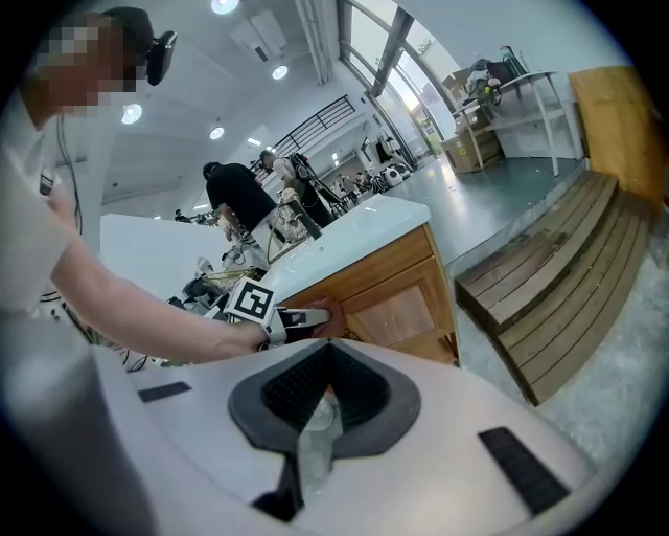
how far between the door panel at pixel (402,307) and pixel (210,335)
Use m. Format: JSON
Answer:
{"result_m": 0.379}
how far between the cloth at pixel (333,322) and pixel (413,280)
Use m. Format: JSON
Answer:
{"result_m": 0.188}
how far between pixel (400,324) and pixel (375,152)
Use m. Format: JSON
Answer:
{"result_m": 5.525}
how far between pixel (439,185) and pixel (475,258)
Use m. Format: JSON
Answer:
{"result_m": 1.458}
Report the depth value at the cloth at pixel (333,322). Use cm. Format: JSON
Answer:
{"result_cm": 32.1}
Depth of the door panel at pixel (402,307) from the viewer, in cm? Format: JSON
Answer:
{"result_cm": 34.4}
